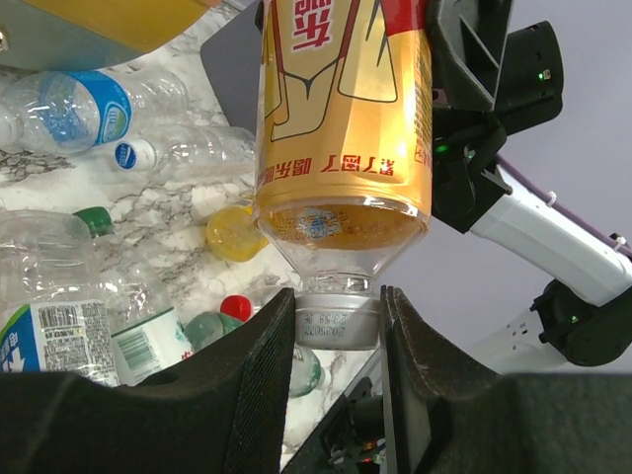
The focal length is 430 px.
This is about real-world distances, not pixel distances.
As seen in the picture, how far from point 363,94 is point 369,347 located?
0.079 m

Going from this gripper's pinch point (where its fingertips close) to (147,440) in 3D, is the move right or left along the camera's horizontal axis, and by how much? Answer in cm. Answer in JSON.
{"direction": "left", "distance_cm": 2.6}

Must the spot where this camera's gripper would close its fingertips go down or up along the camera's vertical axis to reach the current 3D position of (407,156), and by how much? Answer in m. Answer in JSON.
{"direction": "up", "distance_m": 0.045}

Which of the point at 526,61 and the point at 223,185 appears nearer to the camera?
the point at 526,61

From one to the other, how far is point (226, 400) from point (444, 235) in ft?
2.774

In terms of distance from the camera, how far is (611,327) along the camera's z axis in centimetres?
41.8

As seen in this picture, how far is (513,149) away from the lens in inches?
30.47

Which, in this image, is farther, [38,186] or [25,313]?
[38,186]

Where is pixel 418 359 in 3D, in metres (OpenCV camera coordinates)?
(0.020, 0.024, 0.082)

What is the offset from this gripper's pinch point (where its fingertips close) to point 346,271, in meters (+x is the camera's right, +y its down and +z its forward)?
(0.002, -0.009, -0.008)

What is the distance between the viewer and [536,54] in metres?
0.295

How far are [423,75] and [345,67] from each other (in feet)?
0.101

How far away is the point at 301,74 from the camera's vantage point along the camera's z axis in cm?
14.0

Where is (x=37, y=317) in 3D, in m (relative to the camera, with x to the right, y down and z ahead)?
(-0.170, 0.050, 0.279)

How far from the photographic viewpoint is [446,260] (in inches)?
34.23

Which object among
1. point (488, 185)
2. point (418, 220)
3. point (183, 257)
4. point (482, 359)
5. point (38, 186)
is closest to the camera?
point (418, 220)

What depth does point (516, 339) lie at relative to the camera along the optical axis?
1.631 feet

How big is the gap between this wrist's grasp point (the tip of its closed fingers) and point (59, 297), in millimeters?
226

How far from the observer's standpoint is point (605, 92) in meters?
0.696

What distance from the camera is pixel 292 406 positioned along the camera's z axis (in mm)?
557

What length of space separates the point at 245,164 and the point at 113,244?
0.684 feet

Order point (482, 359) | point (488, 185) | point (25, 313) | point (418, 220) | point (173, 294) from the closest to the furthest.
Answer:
point (418, 220) → point (25, 313) → point (488, 185) → point (173, 294) → point (482, 359)

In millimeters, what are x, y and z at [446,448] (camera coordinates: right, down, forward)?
(16, 26, 51)

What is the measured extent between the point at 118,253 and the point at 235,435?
15.46 inches

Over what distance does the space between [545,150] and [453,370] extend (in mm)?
808

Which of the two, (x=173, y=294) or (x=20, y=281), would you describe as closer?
(x=20, y=281)

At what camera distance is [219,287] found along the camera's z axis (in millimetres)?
524
